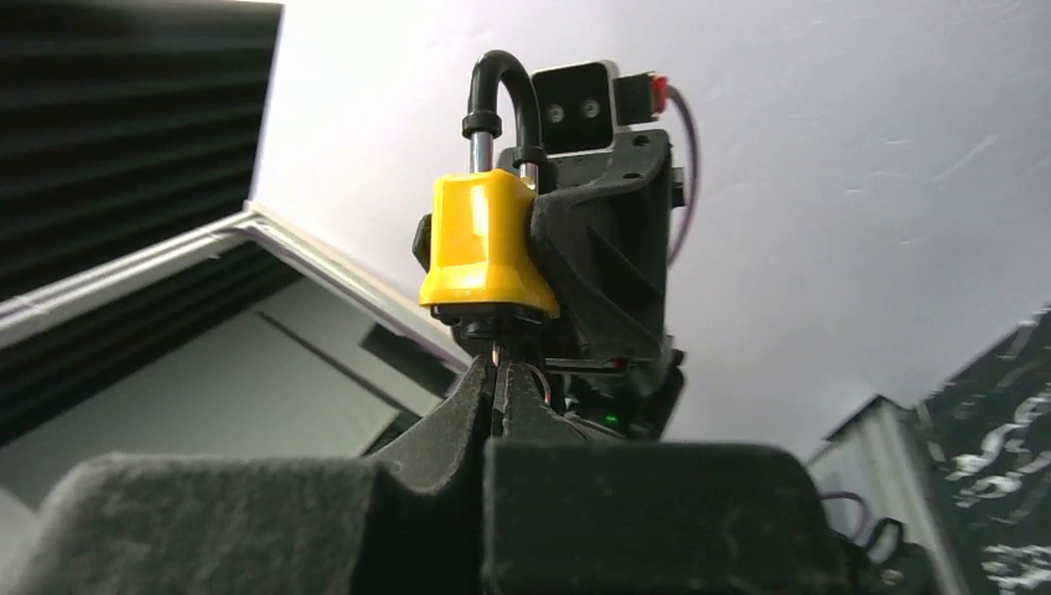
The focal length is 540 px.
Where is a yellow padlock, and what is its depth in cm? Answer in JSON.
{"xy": [483, 272], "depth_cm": 12.2}
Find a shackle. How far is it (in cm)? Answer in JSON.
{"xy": [497, 67], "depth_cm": 14.3}
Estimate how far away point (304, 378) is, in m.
2.879
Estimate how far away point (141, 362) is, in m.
2.558
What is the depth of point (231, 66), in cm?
201.8
